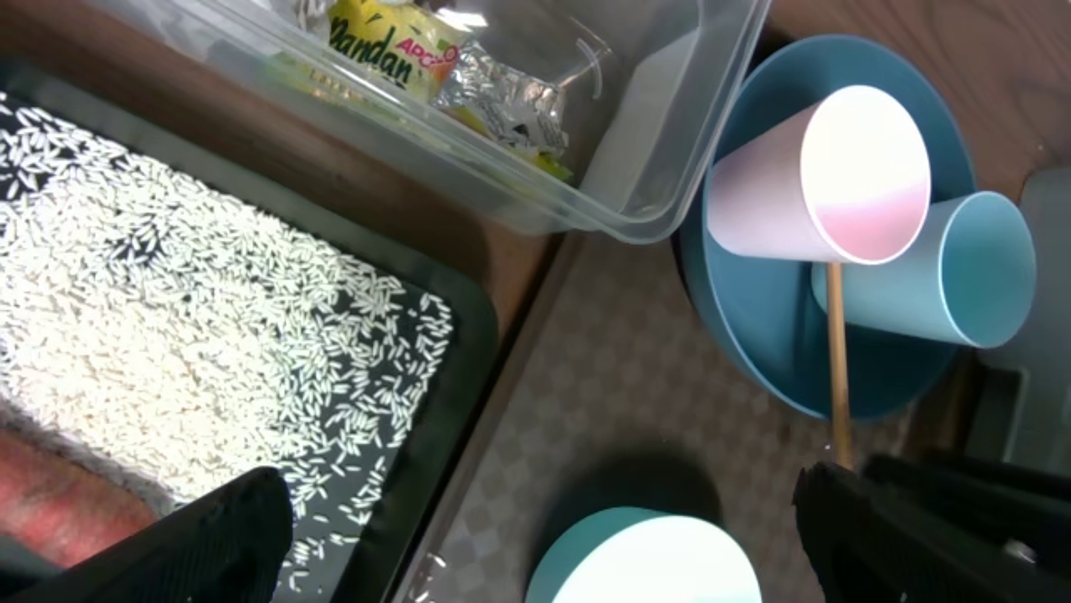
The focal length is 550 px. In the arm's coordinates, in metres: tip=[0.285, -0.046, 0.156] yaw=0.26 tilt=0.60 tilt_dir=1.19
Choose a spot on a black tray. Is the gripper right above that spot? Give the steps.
Black tray: pixel (425, 459)
Spot straight below the gripper: (399, 380)
Error right in the picture ≈ 0.012 m
Error up in the picture ≈ -0.036 m
Picture right, in the arm's axes = (cos(yaw), sin(yaw)) = (cos(0.26), sin(0.26)) = (0.966, 0.257)
Picture up, in the arm's axes = (-sin(yaw), cos(yaw)) = (-0.257, 0.966)
Move = error right × picture right + error up × picture up = 0.012 × (0.966, 0.257) + (-0.036) × (-0.257, 0.966) = (0.021, -0.032) m
New position = tip + move = (0.285, -0.046) + (0.021, -0.032) = (0.306, -0.078) m
Length of the move = √(0.021² + (-0.032)²) = 0.038 m
Lined up (within 0.02 m)? 0.038 ≥ 0.02, so no
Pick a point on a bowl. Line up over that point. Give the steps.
Bowl: pixel (753, 300)
Spot straight below the gripper: (399, 380)
Error right in the picture ≈ 0.200 m
Error up in the picture ≈ 0.039 m
Picture right, in the arm's axes = (cos(yaw), sin(yaw)) = (cos(0.26), sin(0.26)) = (0.966, 0.257)
Picture up, in the arm's axes = (-sin(yaw), cos(yaw)) = (-0.257, 0.966)
Move = error right × picture right + error up × picture up = 0.200 × (0.966, 0.257) + 0.039 × (-0.257, 0.966) = (0.183, 0.089) m
New position = tip + move = (0.285, -0.046) + (0.183, 0.089) = (0.468, 0.043) m
Length of the move = √(0.183² + 0.089²) = 0.203 m
Already lined up (within 0.02 m)? 0.203 ≥ 0.02, so no
